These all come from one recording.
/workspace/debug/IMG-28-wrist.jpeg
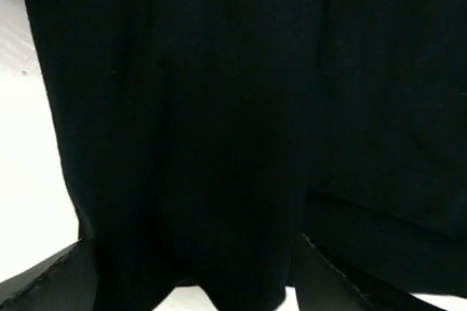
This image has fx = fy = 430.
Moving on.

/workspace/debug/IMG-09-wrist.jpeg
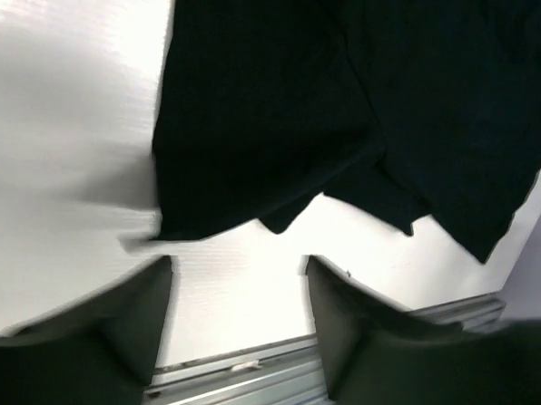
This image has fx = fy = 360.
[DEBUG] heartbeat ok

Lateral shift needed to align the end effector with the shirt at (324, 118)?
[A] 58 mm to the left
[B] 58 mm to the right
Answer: [B]
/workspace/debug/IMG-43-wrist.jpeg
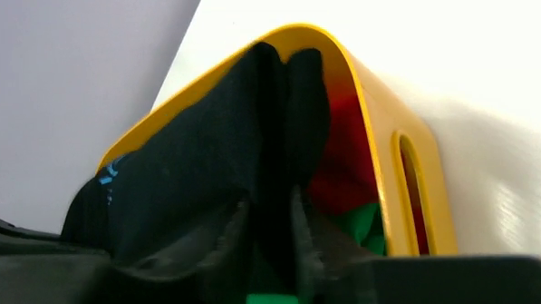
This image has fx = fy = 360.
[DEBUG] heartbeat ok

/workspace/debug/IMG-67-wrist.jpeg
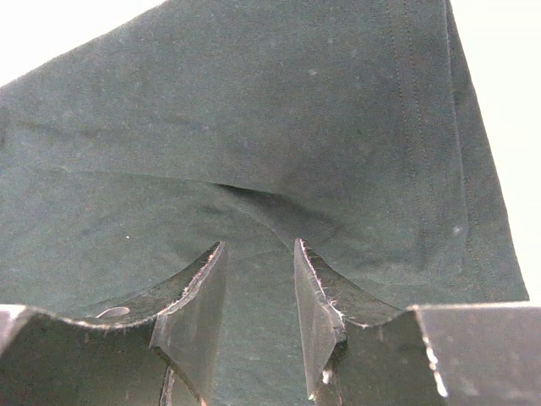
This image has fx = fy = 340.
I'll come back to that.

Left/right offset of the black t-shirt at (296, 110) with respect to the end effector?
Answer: 17 mm to the right
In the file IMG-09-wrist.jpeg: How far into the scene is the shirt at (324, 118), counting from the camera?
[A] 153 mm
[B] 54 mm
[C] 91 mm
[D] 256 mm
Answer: [D]
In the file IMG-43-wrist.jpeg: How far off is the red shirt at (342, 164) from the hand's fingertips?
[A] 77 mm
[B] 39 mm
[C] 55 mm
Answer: [A]
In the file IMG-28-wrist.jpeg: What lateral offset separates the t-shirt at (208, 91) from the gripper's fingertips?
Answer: 5 mm to the right
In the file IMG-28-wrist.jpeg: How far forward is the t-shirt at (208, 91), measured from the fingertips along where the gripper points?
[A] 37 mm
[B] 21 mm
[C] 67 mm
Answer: [C]
